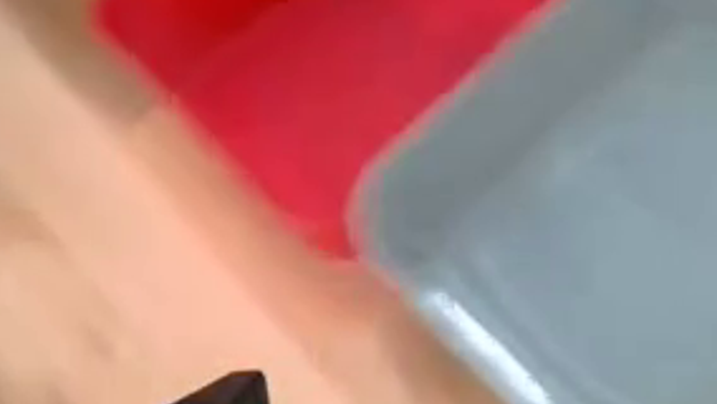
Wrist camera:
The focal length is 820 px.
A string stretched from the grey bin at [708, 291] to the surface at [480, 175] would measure 9.8 cm.
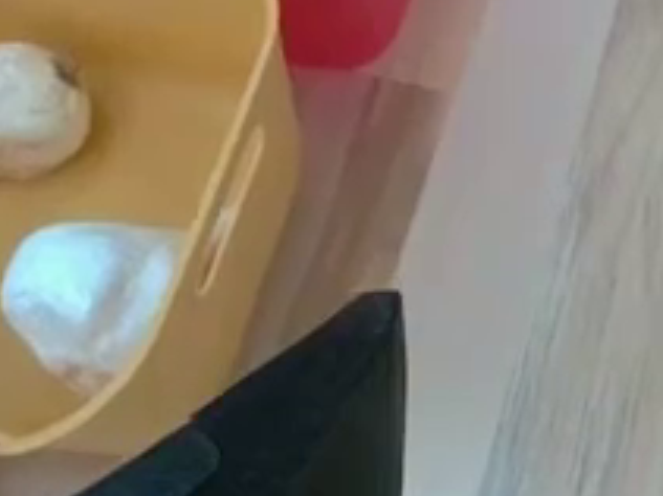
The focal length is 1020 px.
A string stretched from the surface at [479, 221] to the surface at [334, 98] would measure 6.7 cm.
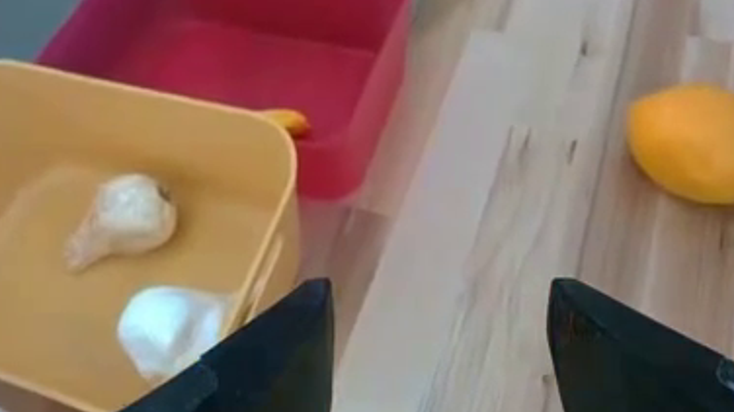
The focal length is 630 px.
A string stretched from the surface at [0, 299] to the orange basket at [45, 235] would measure 4.1 cm.
